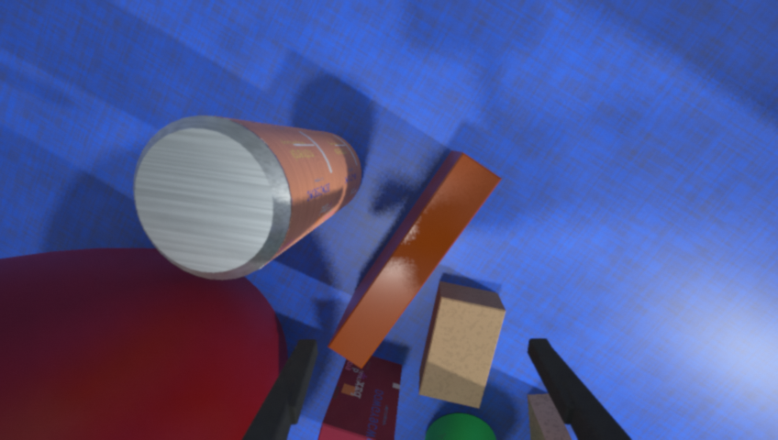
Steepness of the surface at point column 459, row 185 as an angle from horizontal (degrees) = 0
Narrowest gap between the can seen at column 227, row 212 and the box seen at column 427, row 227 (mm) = 36
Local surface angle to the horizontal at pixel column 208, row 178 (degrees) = 0
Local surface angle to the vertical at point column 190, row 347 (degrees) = 6
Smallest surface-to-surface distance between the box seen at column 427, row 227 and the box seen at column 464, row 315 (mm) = 23
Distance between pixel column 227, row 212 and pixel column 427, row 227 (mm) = 89
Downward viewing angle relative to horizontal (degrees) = 77
